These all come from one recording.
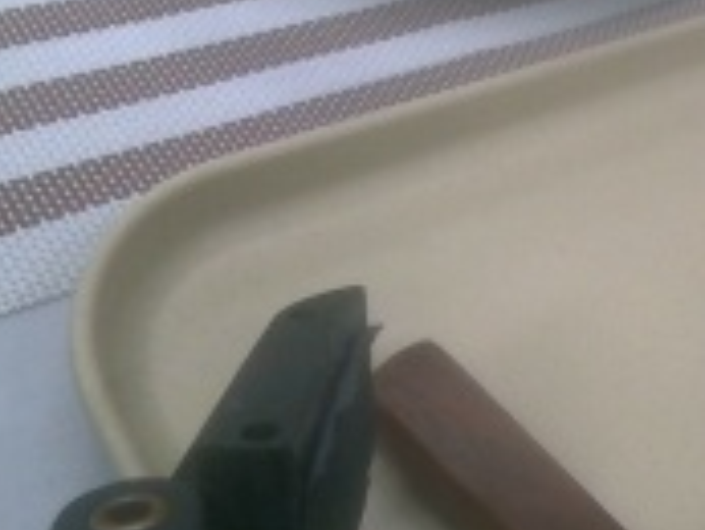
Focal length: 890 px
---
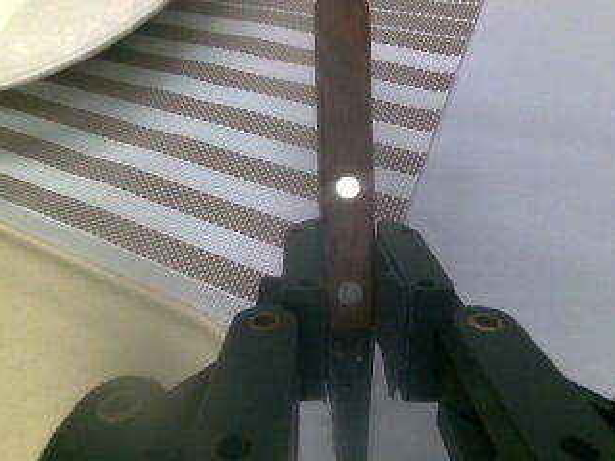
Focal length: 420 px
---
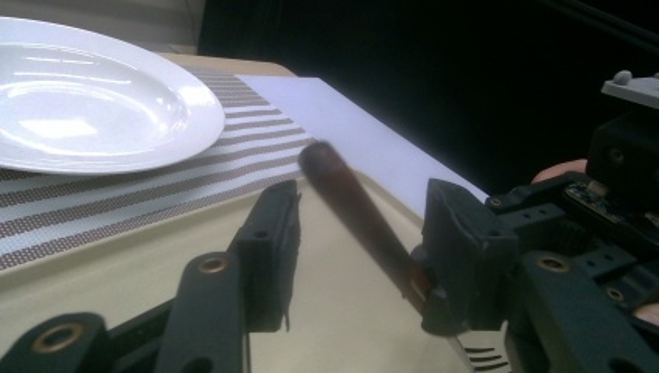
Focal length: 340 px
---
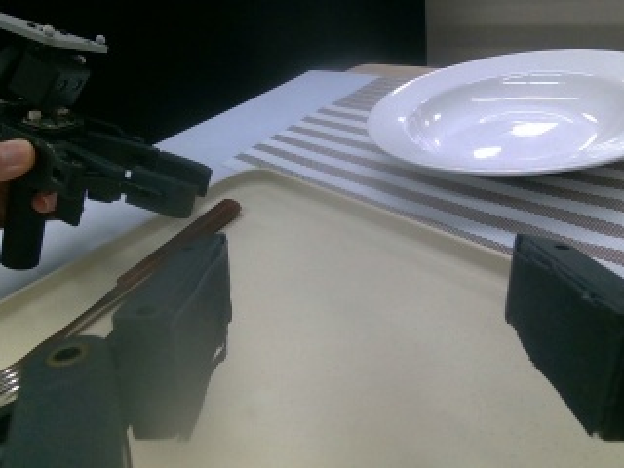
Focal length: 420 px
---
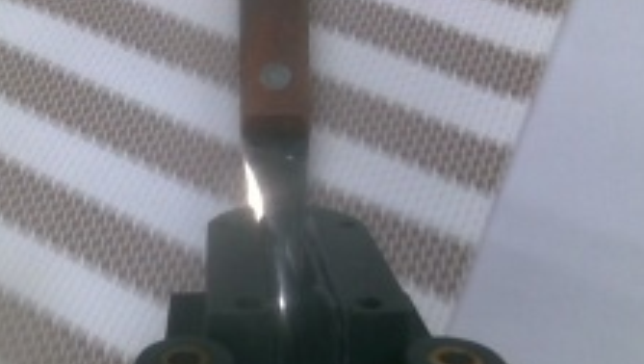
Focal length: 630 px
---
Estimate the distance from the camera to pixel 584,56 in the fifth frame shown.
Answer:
0.136 m
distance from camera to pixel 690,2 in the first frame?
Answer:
0.221 m
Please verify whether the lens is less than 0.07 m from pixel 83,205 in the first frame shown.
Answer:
no
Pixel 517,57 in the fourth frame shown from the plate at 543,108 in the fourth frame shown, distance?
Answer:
0.067 m
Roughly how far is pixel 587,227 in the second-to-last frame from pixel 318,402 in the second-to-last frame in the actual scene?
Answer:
0.170 m
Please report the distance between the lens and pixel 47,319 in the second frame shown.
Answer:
0.152 m
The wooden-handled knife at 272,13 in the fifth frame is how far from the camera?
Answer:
0.107 m
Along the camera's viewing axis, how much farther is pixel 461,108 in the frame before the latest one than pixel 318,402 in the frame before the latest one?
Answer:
0.179 m
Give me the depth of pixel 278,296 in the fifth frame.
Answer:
0.079 m
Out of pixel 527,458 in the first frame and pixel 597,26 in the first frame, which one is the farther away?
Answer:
pixel 597,26 in the first frame
